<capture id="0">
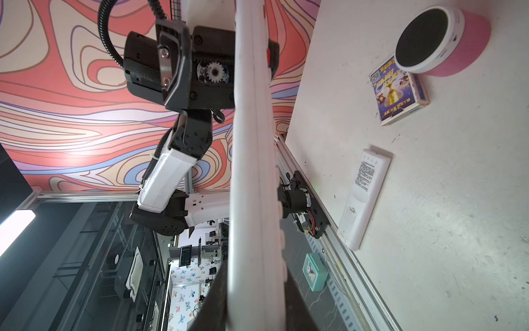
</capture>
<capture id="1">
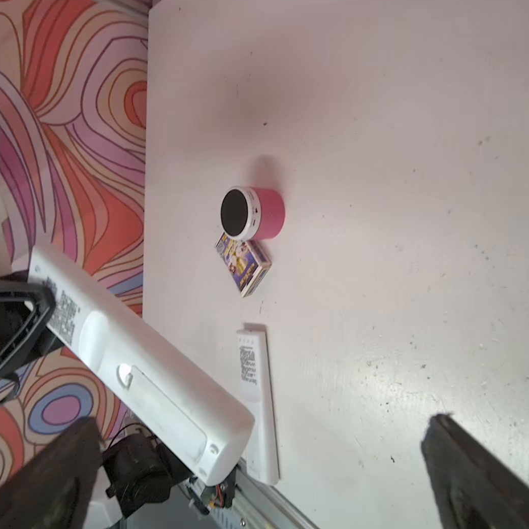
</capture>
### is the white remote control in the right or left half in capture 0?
right

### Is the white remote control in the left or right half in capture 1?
left

